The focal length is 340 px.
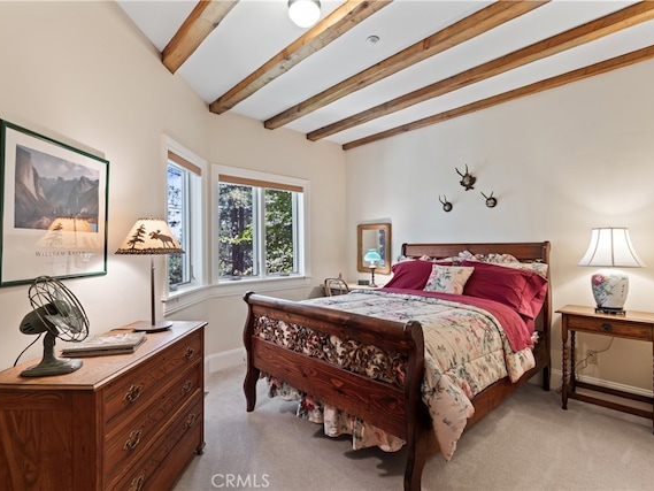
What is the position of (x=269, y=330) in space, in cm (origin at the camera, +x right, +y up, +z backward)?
(-45, -66, -263)

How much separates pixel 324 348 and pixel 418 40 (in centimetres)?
226

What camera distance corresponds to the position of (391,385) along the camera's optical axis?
1821 mm

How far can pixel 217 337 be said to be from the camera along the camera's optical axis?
3620 mm

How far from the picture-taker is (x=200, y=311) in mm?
3397

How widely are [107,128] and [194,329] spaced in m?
1.32

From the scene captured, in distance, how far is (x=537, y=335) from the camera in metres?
3.04

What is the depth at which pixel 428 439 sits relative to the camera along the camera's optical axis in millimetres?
1778

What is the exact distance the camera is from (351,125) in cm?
408

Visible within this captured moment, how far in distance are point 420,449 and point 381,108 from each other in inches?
125

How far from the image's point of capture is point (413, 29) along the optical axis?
2.36 m

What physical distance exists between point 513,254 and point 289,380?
2.45 meters

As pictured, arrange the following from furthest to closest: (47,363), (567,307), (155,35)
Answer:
(567,307), (155,35), (47,363)

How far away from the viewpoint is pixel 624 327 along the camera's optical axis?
251 cm

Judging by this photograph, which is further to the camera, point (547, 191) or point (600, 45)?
point (547, 191)

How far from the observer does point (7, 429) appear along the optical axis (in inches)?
46.4

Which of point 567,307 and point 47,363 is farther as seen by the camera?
point 567,307

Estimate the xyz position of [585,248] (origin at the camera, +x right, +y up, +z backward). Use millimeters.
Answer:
(2229, -30, -3004)

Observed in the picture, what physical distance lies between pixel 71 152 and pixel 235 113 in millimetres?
2374

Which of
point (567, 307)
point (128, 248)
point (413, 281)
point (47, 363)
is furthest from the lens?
point (413, 281)

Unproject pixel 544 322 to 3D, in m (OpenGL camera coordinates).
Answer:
(1.98, -0.70, -3.17)

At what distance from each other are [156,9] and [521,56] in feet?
8.55
